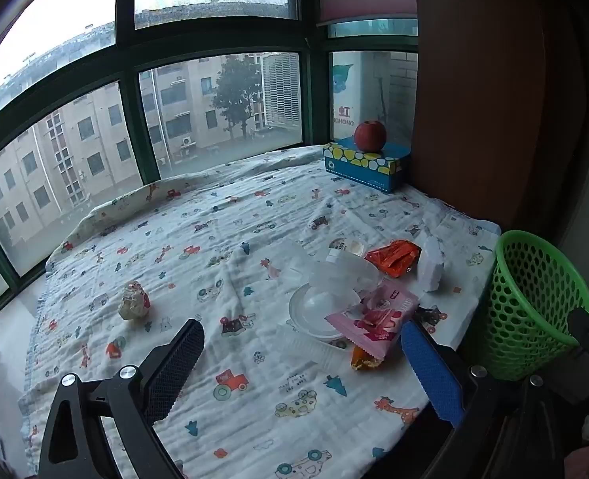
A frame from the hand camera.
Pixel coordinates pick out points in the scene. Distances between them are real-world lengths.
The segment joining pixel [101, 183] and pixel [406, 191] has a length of 83.8 centimeters.
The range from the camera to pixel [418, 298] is 29.8 centimeters.
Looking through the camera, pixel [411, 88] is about 98.8 centimeters away.
